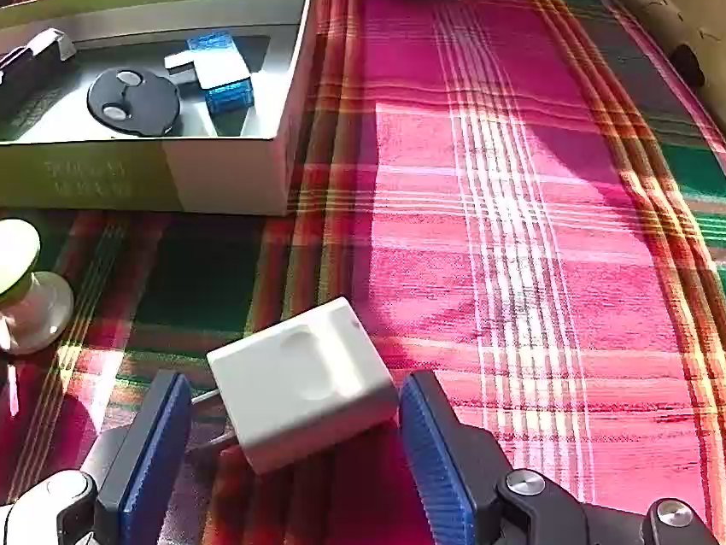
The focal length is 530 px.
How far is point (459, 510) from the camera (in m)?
0.073
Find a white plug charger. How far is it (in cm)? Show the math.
Pixel: (305, 384)
Edges: (228, 417), (377, 354)
Size in pixels = √((377 − 228)² + (417 − 354)²) = 162 px
True size ≈ 3.9 cm
Depth = focal length × true size / size in pixels = 530 × 3.9 / 162 = 12.8 cm
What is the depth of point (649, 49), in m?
0.254
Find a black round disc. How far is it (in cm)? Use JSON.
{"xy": [130, 99], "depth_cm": 20.8}
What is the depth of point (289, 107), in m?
0.179
